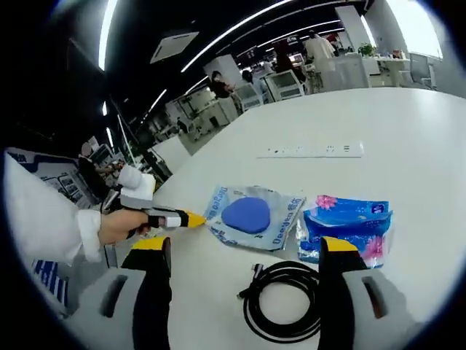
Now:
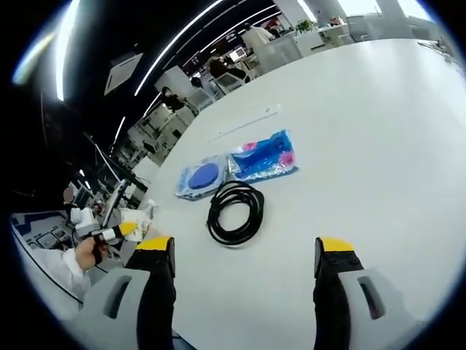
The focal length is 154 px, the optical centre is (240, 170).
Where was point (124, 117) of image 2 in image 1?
[166, 89]
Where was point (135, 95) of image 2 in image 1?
[181, 71]
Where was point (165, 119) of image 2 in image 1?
[206, 104]
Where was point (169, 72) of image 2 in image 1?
[220, 59]
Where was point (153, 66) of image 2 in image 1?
[206, 48]
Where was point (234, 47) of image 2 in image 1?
[293, 52]
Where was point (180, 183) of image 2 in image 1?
[211, 207]
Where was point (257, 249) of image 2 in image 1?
[299, 349]
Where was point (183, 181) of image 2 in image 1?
[216, 206]
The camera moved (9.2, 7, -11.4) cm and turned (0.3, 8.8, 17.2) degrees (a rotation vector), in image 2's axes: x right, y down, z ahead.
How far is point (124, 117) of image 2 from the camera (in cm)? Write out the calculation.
Same point in image 1: (166, 89)
Lens distortion: too large to triangulate
Depth ≈ 407.4 cm
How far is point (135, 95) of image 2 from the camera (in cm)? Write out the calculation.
Same point in image 1: (181, 71)
Lens distortion: too large to triangulate
Depth ≈ 385.8 cm
